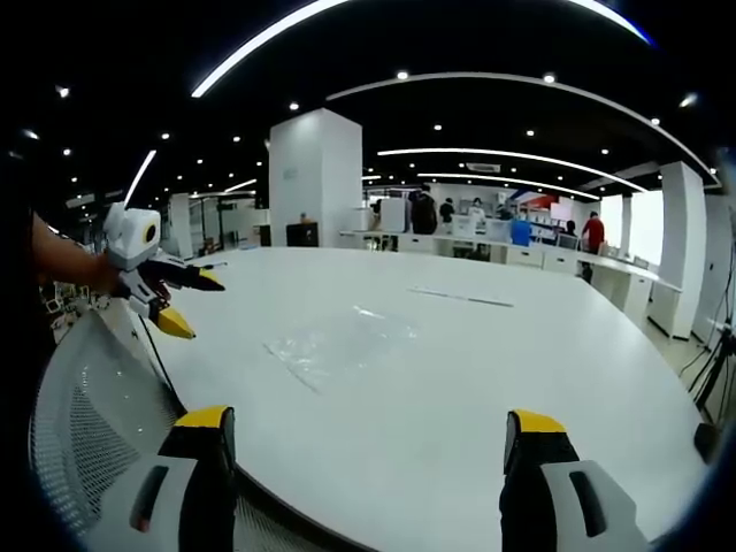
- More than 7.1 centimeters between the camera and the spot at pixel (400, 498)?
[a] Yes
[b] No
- [a] Yes
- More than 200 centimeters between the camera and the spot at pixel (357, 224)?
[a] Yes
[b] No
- [a] Yes
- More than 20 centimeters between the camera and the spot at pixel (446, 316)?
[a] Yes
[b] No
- [a] Yes
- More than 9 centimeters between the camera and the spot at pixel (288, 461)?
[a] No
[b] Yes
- [b] Yes
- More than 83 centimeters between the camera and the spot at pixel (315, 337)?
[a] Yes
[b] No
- [b] No
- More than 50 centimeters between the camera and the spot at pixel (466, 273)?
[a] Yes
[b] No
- [a] Yes
